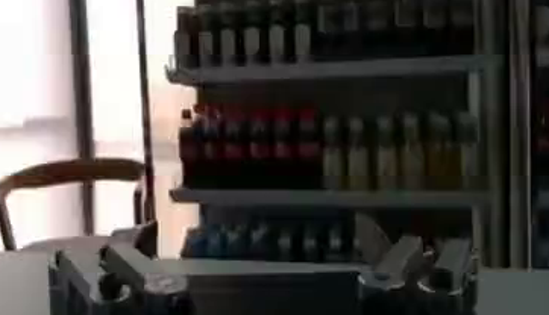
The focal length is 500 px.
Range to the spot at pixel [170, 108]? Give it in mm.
Its depth is about 1601 mm.

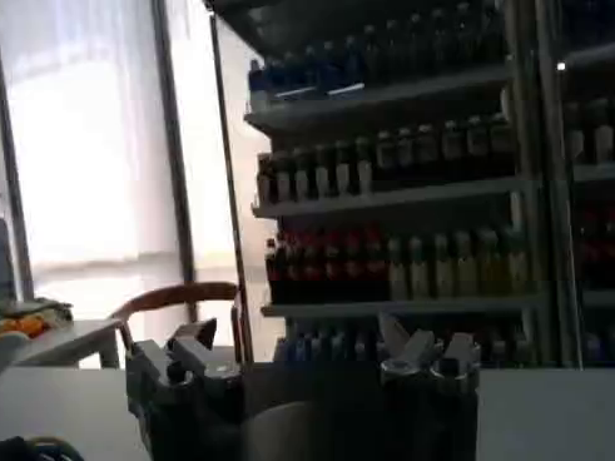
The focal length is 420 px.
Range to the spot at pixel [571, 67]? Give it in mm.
Its depth is about 1217 mm.

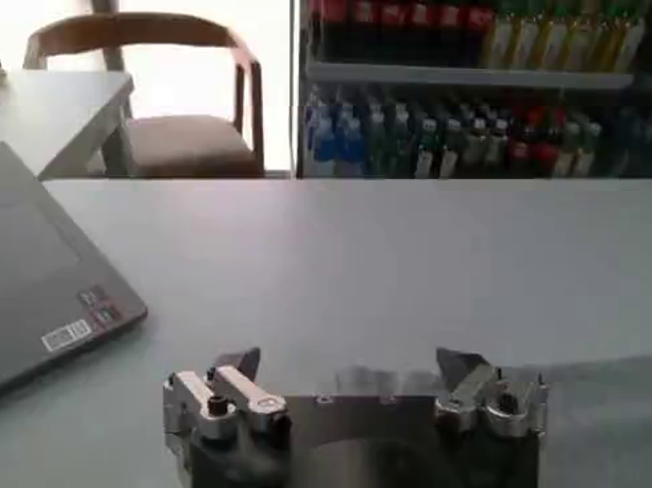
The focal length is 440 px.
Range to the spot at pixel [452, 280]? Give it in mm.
Its depth is about 346 mm.

